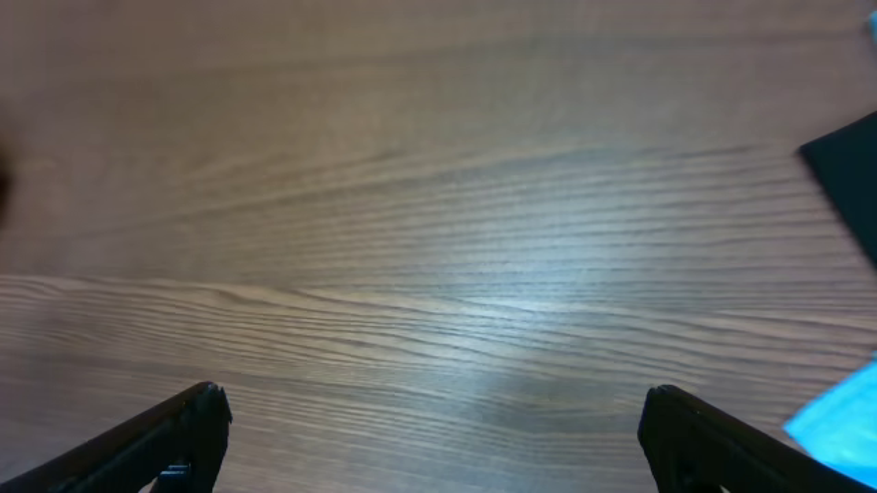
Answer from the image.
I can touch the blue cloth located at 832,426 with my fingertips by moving 0.25 m right, 0.15 m down and 0.13 m forward.
